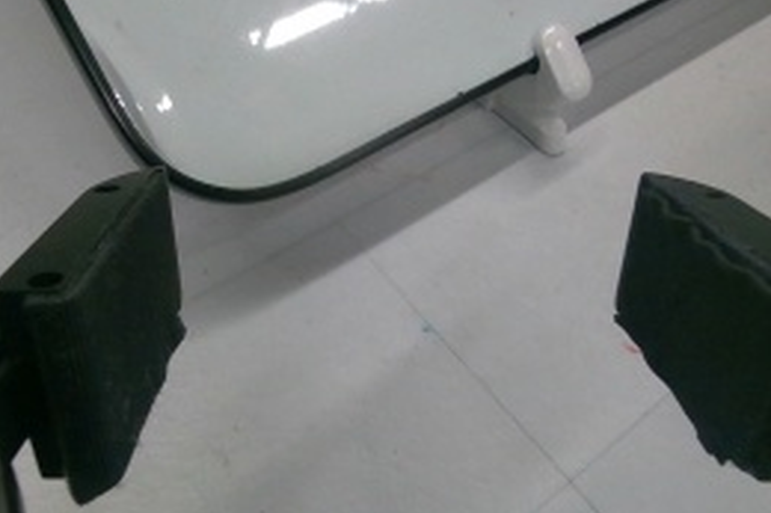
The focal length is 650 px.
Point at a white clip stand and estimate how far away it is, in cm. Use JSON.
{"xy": [535, 102], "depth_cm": 19.4}
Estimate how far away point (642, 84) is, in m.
0.23
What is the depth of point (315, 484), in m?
0.14
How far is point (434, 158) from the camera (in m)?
0.20
